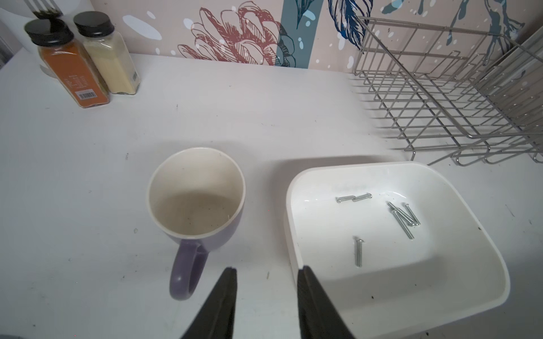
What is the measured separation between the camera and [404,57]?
500 millimetres

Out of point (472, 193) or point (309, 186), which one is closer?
point (309, 186)

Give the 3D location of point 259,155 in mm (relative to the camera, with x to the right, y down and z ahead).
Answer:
(-14, -16, 320)

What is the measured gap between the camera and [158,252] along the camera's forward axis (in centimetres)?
22.4

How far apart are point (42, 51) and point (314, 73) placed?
47.5 cm

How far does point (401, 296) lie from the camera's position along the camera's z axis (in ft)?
0.787

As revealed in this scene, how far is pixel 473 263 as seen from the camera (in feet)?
0.765

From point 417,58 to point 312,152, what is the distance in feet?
1.430

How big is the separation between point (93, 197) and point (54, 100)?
0.650ft

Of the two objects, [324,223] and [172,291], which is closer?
[172,291]

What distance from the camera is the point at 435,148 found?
399mm

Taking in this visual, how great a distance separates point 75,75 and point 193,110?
0.529 ft

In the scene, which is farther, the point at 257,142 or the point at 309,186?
the point at 257,142

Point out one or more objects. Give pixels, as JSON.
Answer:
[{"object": "purple mug", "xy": [195, 194]}, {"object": "wire dish rack", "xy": [440, 88]}]

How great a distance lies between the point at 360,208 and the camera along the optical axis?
293mm

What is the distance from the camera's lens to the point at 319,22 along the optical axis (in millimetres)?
421

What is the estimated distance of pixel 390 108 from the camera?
0.433 metres

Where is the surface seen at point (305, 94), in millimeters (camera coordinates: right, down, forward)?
(84, -150, 427)
